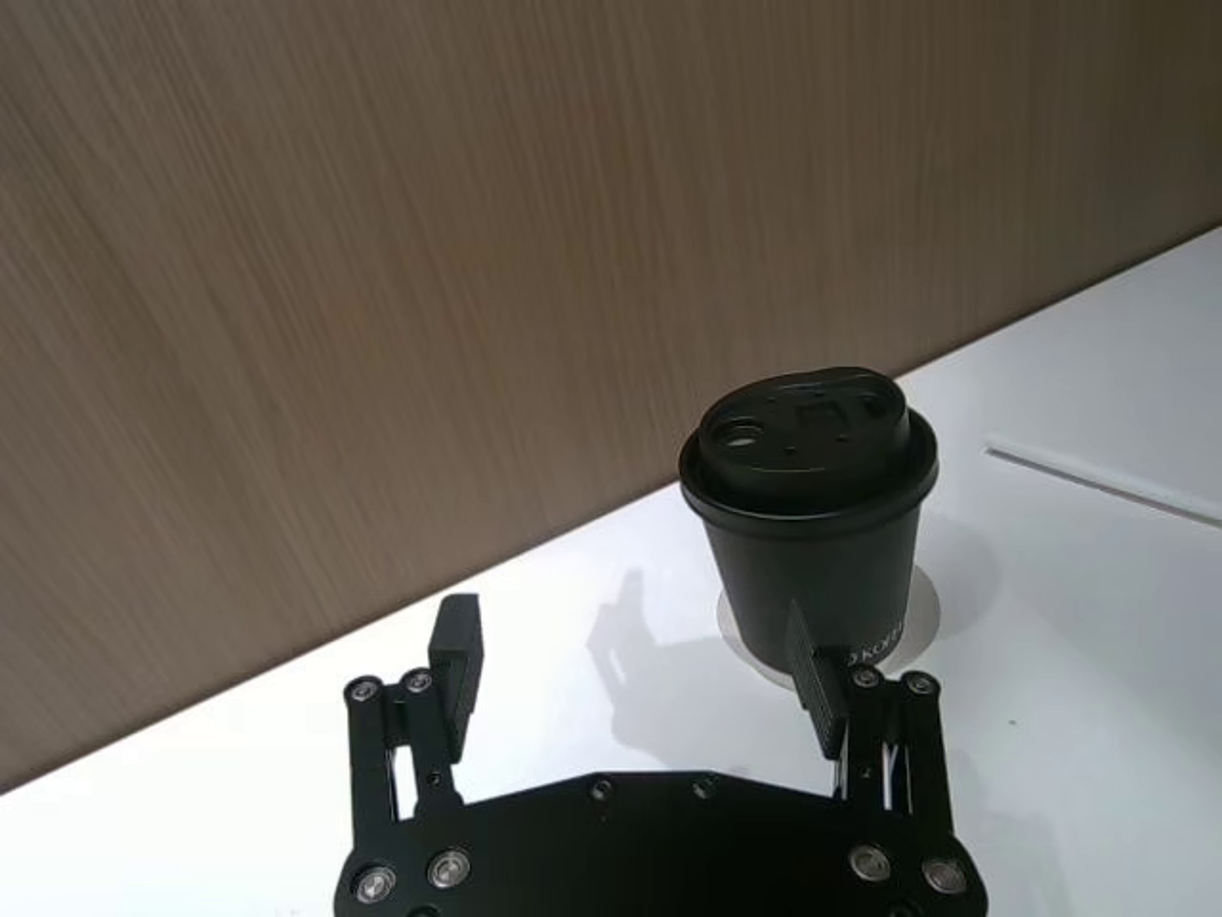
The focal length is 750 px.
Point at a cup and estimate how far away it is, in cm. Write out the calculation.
Pixel: (808, 469)
Edge pixels: (707, 528), (918, 510)
Span in pixels = √((918 - 707)² + (528 - 510)²) = 212 px
Real span ≈ 6.8 cm
Depth = focal length × real span / span in pixels = 750 × 6.8 / 212 = 24.1 cm
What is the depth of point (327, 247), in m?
0.312
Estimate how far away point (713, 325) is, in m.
0.417
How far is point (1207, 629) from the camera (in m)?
0.278
